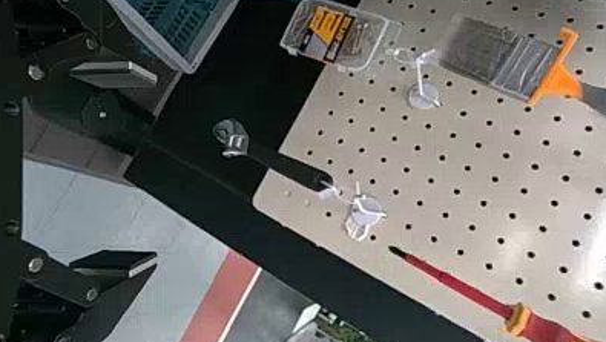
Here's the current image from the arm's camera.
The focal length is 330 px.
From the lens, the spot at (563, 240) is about 32.8 centimetres away.
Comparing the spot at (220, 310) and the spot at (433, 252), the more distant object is the spot at (220, 310).
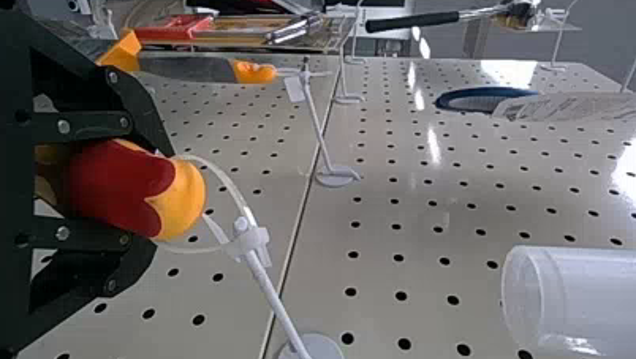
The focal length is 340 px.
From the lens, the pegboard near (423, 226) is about 24.3 centimetres away.
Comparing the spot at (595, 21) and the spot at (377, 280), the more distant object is the spot at (595, 21).
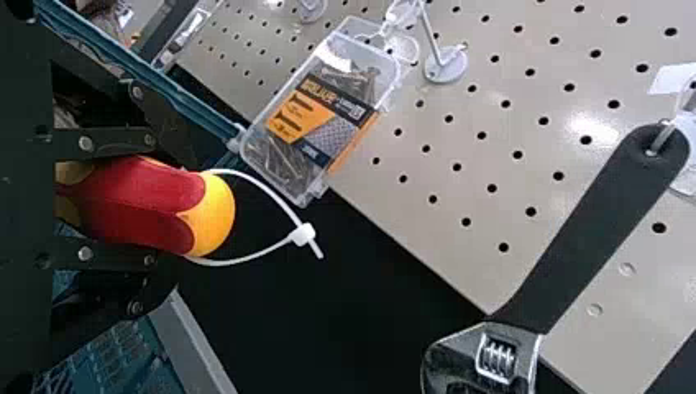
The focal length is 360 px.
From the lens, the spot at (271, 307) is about 31.4 centimetres away.
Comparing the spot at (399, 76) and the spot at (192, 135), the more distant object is the spot at (192, 135).
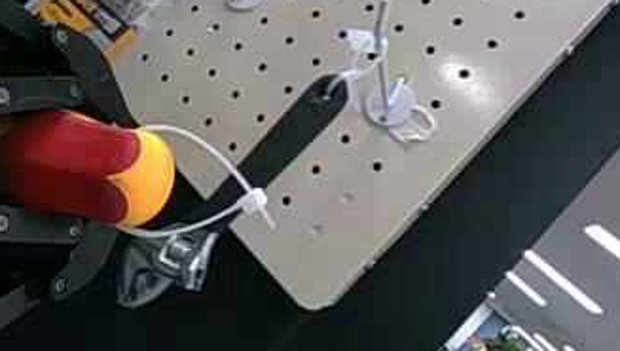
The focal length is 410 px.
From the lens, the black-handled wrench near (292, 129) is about 19.7 centimetres away.
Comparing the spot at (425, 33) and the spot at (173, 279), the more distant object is the spot at (425, 33).
